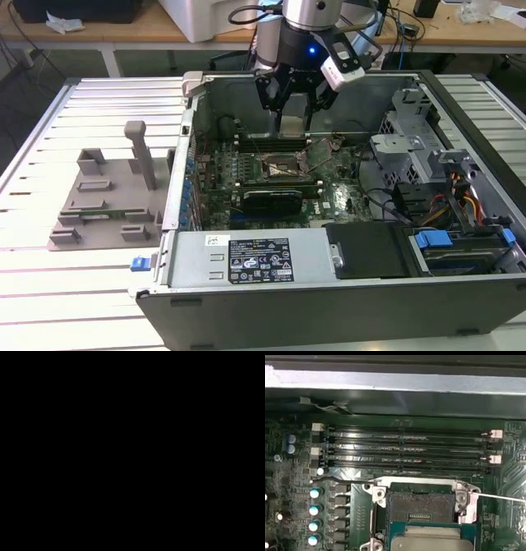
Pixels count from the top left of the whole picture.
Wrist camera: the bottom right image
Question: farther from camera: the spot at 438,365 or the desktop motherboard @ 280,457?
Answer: The desktop motherboard @ 280,457.

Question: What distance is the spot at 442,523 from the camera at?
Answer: About 0.165 m.

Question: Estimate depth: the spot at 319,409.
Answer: About 0.251 m.

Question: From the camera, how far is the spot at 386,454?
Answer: About 0.260 m.

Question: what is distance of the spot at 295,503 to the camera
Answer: About 0.271 m.

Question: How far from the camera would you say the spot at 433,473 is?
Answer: About 0.255 m.

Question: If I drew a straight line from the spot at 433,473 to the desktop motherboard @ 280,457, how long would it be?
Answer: About 0.138 m.

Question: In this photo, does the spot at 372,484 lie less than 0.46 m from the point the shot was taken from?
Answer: Yep.

